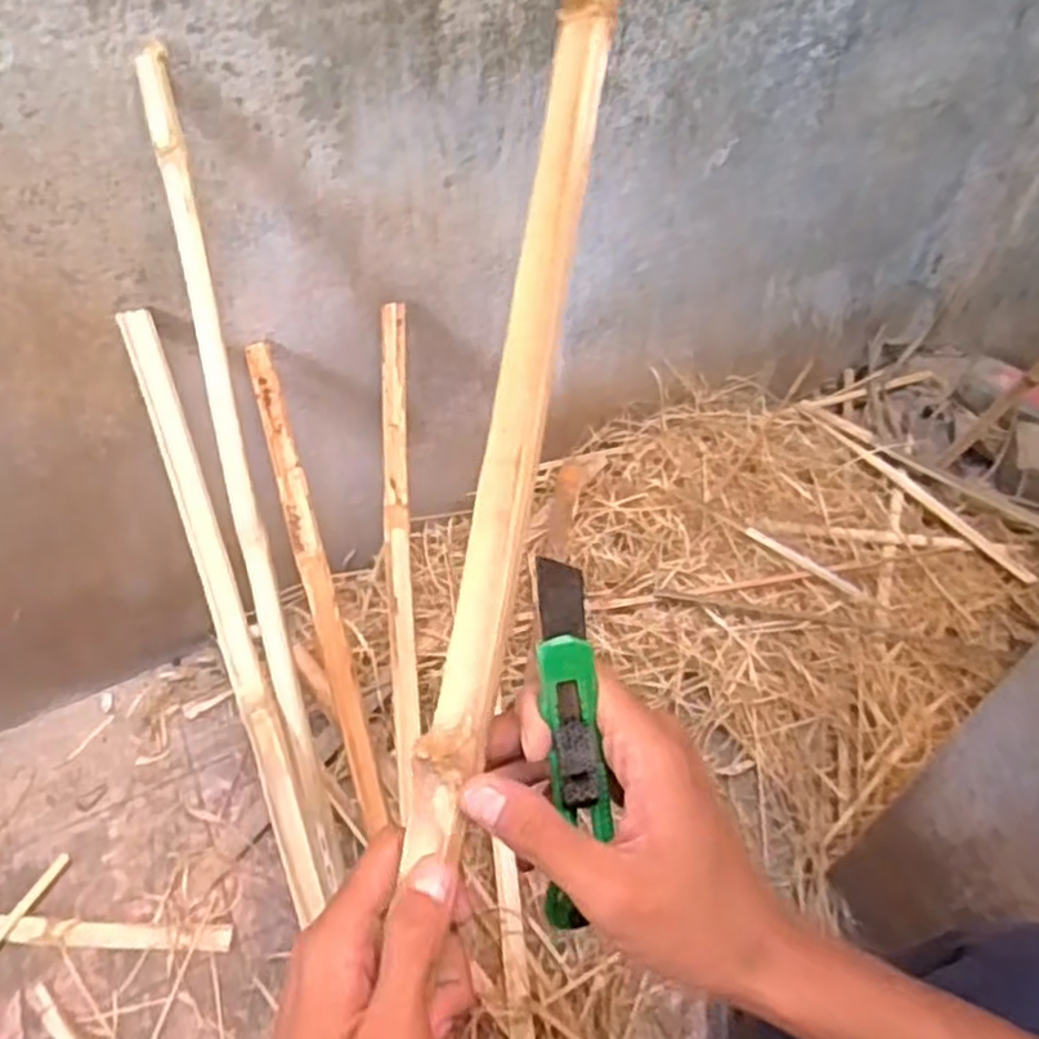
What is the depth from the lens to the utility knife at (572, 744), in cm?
34.1
